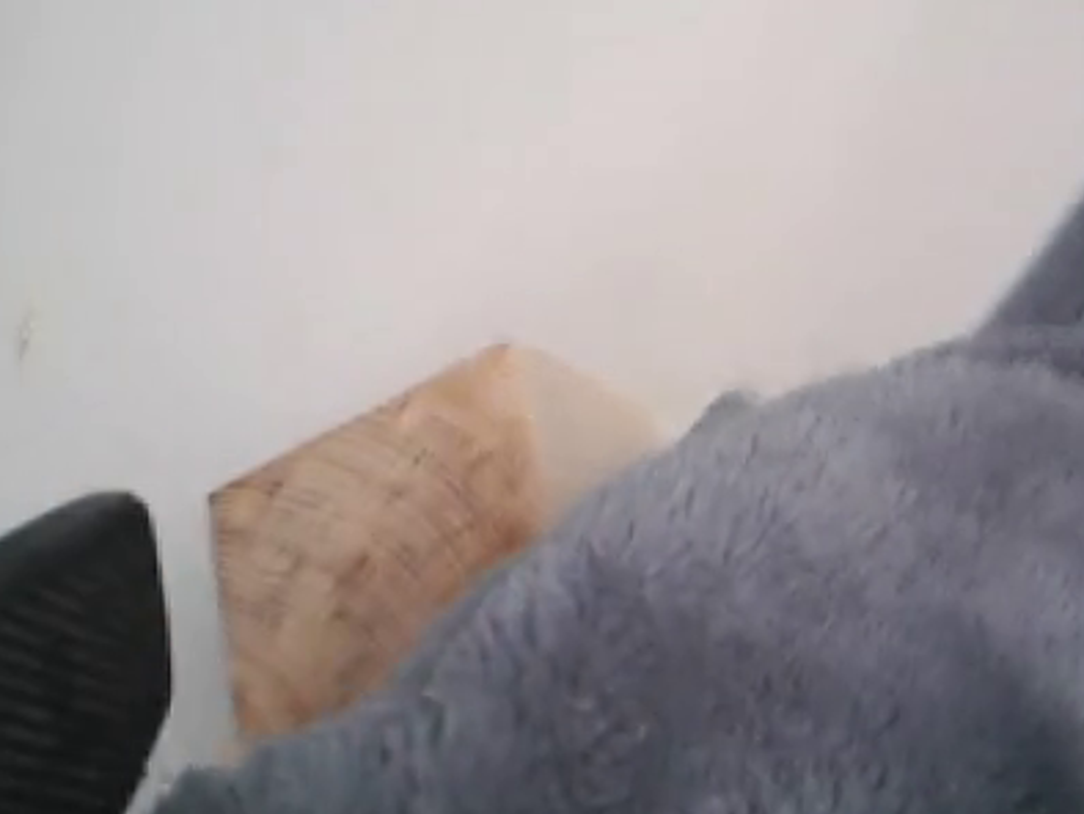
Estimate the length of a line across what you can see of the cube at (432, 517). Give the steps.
Actual size ≈ 10.8 cm
Opposite edges: (224, 626), (641, 409)
Size in pixels = sqrt((641 - 224)^2 + (626 - 409)^2) = 470 px
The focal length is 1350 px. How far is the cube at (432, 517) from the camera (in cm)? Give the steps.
Depth = focal length * actual size / size in pixels = 1350 * 10.8 / 470 = 31.0 cm
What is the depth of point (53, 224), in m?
0.46
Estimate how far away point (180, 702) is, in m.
0.39
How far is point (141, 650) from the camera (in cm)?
11.7
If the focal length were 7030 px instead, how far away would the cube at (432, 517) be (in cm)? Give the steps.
Depth = focal length * actual size / size in pixels = 7030 * 10.8 / 470 = 161.5 cm
